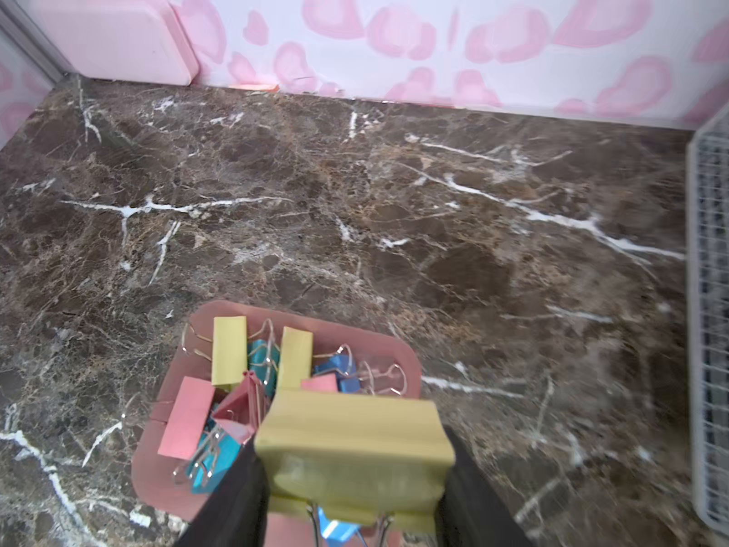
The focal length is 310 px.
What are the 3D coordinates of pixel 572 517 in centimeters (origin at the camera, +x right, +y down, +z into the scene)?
(13.5, 14.8, 20.8)

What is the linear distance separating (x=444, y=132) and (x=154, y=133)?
1.193 ft

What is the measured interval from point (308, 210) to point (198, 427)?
20.4 cm

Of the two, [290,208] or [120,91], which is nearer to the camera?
[290,208]

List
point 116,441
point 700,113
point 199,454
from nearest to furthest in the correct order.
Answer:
point 199,454 → point 116,441 → point 700,113

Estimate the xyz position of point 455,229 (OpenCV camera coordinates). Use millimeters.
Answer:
(85, -39, 297)

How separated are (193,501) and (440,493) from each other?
0.215 m

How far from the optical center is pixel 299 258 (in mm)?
296

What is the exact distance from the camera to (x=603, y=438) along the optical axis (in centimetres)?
22.5

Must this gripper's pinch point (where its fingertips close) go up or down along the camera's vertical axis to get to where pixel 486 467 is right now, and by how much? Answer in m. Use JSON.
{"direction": "down", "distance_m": 0.077}

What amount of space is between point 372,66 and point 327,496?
40.8cm

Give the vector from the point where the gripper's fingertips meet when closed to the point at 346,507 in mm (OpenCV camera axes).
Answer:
(1, 7, -15)

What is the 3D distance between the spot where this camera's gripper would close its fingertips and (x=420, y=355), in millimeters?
167

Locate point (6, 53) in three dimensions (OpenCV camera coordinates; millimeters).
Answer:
(-523, -300, 411)

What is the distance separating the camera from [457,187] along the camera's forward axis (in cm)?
31.5

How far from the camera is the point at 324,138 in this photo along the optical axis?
0.355 meters

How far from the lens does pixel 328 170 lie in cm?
33.6

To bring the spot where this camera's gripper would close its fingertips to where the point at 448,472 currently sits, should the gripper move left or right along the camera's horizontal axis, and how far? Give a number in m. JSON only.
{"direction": "right", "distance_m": 0.027}

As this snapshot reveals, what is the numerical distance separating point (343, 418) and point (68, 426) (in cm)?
31.0

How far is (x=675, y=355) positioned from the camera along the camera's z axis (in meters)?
0.243

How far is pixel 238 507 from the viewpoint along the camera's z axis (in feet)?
0.221

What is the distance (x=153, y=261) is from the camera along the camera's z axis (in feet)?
1.002

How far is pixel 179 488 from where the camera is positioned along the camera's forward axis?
21.4cm

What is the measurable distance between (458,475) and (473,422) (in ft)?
0.579

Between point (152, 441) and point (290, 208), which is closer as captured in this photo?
point (152, 441)

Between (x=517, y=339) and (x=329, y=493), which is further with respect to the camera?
(x=517, y=339)

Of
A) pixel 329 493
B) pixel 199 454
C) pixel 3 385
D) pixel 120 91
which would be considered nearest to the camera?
pixel 329 493
